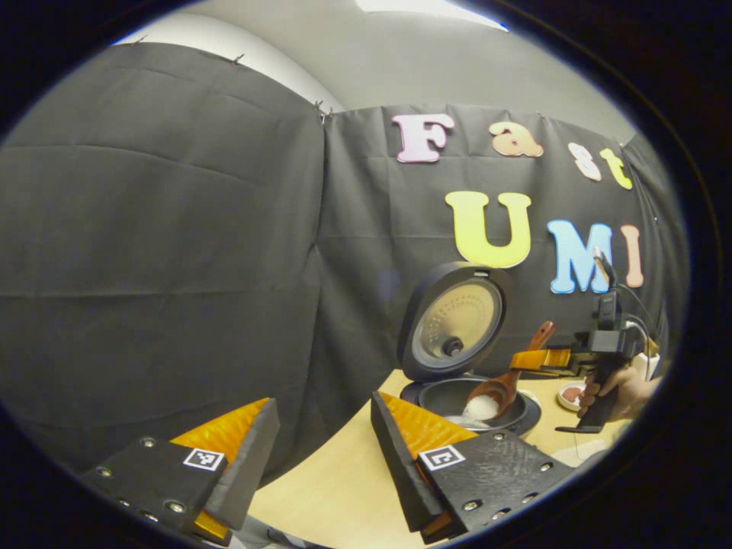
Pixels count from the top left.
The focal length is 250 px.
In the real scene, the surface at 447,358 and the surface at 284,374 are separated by 605mm, point to point.
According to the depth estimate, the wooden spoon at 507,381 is 293mm from the camera.
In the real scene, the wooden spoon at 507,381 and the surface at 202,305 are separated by 713mm, point to point.
